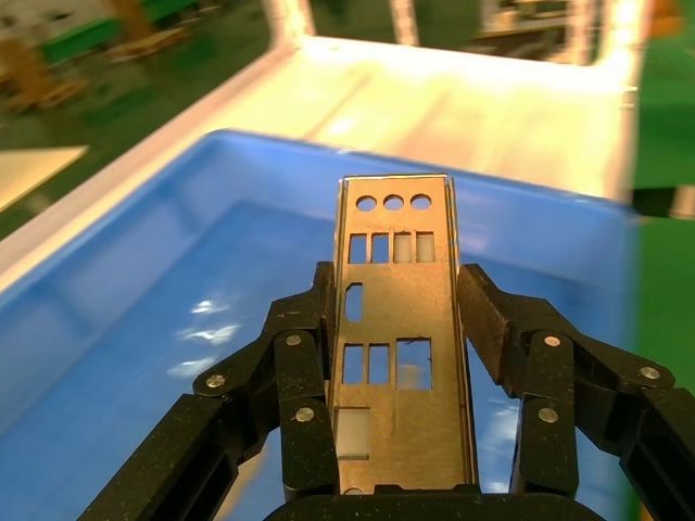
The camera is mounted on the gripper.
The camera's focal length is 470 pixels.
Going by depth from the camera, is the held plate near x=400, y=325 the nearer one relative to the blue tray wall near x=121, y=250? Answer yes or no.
Yes

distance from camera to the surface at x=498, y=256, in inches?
14.2

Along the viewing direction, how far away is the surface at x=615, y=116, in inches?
19.5

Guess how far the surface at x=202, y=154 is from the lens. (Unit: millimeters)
420

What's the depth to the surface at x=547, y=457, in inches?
3.3

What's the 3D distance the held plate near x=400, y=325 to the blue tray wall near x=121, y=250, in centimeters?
29.4

